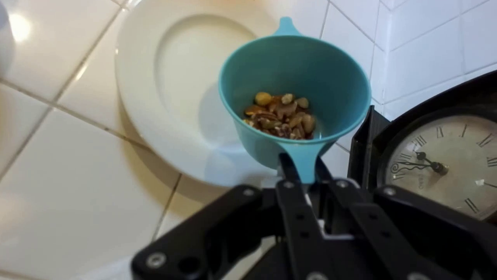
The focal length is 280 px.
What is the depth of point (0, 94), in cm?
20.3
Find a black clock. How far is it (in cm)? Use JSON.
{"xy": [446, 167], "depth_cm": 28.5}
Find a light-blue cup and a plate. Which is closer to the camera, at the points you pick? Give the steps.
Light-blue cup: at (306, 66), depth ≈ 21.5 cm
Plate: at (186, 58), depth ≈ 28.1 cm
Compare the depths: 21.5 < 28.1
Closer to the camera: light-blue cup
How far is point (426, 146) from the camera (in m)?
0.310
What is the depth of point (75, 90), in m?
0.229
